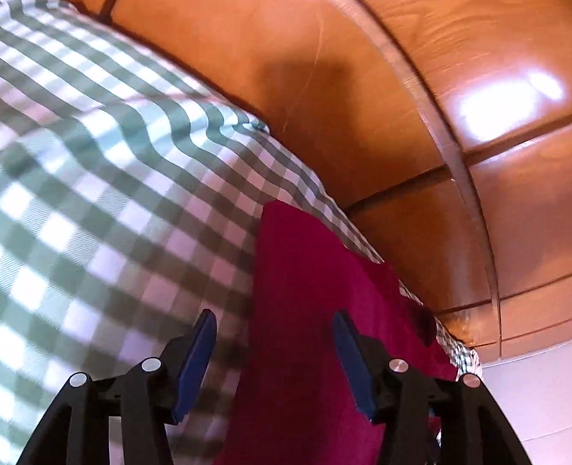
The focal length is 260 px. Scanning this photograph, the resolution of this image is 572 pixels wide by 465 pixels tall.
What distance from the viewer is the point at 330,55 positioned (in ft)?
0.627

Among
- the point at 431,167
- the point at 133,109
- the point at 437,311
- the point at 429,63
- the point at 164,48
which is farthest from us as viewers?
the point at 437,311

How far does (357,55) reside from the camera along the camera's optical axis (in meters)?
0.184

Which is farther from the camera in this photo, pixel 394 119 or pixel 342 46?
pixel 394 119

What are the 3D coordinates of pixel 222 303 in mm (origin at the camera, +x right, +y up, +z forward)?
(-35, -38, 137)

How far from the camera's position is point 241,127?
8.24 inches

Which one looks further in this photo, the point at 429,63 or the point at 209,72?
the point at 209,72

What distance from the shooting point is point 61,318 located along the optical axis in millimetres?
76

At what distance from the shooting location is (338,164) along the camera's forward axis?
11.11 inches

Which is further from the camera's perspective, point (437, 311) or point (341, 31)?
point (437, 311)

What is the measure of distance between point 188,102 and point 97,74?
2.96 inches

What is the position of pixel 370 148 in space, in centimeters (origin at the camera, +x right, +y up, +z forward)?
(8.9, 8.9, 25.8)

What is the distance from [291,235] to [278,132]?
0.153 meters

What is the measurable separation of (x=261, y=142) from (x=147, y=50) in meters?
0.142

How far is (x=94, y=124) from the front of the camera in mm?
98

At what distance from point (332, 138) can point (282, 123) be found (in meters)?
0.053

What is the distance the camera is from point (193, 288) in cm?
12.8

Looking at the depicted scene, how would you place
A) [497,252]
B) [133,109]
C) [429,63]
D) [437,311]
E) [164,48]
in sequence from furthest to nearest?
[437,311]
[497,252]
[164,48]
[429,63]
[133,109]

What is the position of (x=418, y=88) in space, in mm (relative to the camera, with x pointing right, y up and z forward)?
(122, 134, 193)

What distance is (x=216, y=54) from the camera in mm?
202

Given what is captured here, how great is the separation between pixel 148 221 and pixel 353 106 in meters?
0.205

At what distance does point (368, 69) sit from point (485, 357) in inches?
47.19

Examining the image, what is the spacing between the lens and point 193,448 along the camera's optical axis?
0.304 ft
